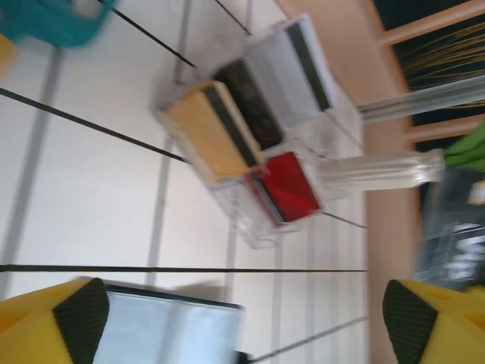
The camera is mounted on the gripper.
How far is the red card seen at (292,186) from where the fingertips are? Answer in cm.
I'd put it at 23.0 cm.
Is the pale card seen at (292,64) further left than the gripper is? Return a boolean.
false
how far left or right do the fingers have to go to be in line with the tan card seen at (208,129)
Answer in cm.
3.1 cm left.
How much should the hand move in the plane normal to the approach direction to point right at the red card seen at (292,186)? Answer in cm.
The gripper should go 5.1 cm right and 7.0 cm down.
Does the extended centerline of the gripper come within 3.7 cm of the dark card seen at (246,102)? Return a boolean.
true
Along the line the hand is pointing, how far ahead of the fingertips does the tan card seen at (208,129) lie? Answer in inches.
7.3 in from the fingertips.
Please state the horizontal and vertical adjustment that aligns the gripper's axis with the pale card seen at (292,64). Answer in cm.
Shift 4.3 cm right and 4.9 cm up.
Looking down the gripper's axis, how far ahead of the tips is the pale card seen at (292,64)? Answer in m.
0.220 m along the approach axis.
